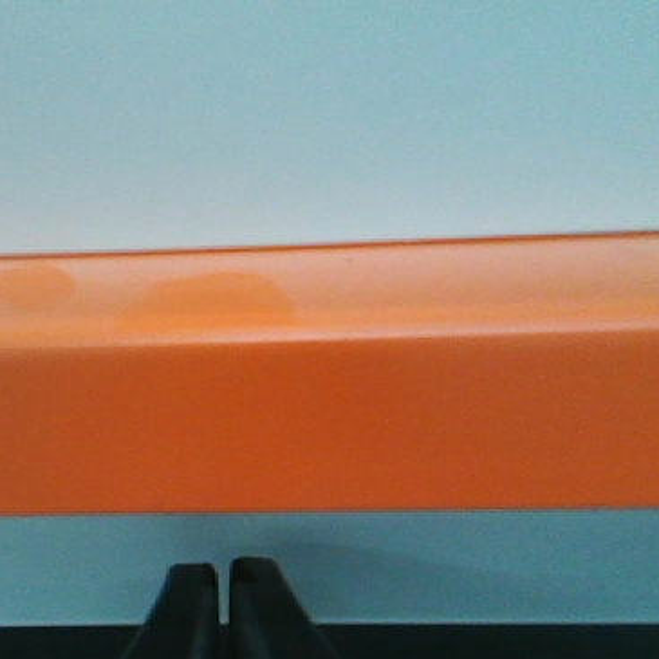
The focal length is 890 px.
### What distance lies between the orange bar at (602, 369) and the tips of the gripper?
2.4 inches

